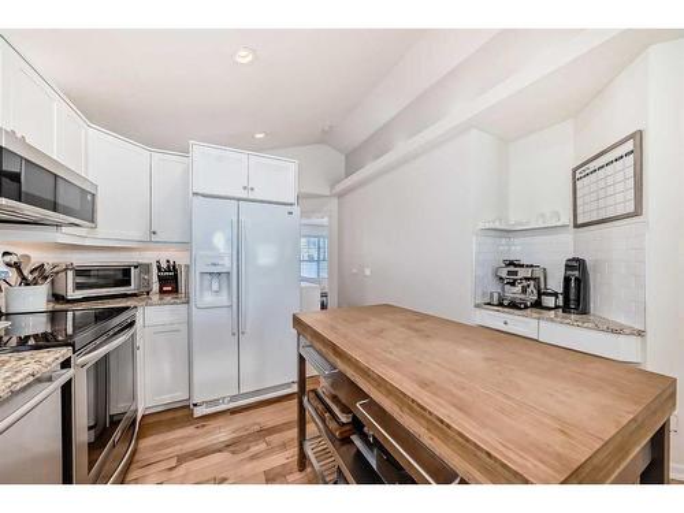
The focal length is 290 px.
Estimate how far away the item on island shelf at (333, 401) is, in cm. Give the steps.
Edge pixels: (318, 387), (351, 422)
Actual size ≈ 22.7 cm
Apparent size = √((351 − 318)² + (422 − 387)²) = 48 px
Depth = focal length × actual size / apparent size = 290 × 22.7 / 48 = 137.1 cm
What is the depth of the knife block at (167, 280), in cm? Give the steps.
Edge pixels: (167, 271), (167, 293)
Actual size ≈ 21.4 cm
Apparent size = 293 − 271 = 22 px
Depth = focal length × actual size / apparent size = 290 × 21.4 / 22 = 282.1 cm
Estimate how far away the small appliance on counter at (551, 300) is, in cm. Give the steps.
Edge pixels: (539, 299), (561, 299)
Actual size ≈ 16.3 cm
Apparent size = 561 − 539 = 22 px
Depth = focal length × actual size / apparent size = 290 × 16.3 / 22 = 214.9 cm
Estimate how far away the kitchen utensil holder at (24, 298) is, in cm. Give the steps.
Edge pixels: (4, 300), (49, 297)
Actual size ≈ 26.2 cm
Apparent size = √((49 − 4)² + (300 − 297)²) = 45 px
Depth = focal length × actual size / apparent size = 290 × 26.2 / 45 = 168.8 cm
